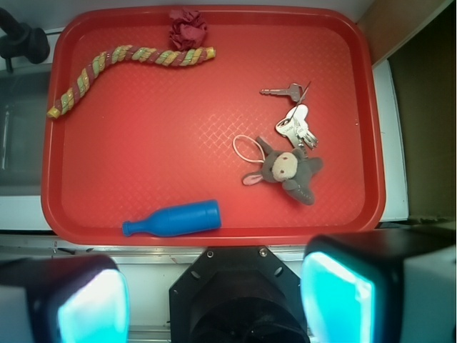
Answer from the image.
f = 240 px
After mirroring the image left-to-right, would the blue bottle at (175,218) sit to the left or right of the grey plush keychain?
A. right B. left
A

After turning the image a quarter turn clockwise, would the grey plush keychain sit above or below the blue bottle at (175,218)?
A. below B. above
A

